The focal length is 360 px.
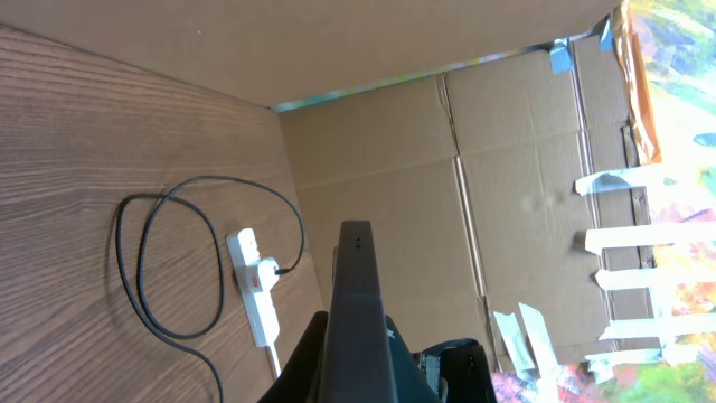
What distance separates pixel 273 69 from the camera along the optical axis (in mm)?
627

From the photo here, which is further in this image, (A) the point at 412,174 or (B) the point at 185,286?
(A) the point at 412,174

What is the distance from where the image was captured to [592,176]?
882 millimetres

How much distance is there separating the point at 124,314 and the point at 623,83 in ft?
3.49

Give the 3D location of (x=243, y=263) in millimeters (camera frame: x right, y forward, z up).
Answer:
(-194, 609, -103)

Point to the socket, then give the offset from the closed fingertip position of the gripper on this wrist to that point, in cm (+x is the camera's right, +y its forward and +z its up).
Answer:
[257,302], offset (-17.2, 52.8, -13.9)

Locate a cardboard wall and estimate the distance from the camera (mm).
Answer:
(449, 146), 921 mm

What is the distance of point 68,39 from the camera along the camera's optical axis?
14.73 inches

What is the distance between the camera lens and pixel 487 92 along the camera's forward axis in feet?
2.92

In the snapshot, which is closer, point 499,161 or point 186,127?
point 186,127

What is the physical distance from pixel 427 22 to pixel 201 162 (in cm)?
42.0

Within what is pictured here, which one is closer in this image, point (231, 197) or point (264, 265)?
point (264, 265)

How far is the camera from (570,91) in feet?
2.83

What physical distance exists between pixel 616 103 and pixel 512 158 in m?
0.27

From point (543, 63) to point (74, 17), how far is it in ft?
2.94

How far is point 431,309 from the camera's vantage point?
98.6 cm

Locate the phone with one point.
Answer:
[360,302]

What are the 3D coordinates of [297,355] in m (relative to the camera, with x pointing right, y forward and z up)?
(-0.012, 0.069, -0.029)

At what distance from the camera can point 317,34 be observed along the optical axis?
51.8 centimetres

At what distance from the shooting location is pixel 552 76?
34.01 inches
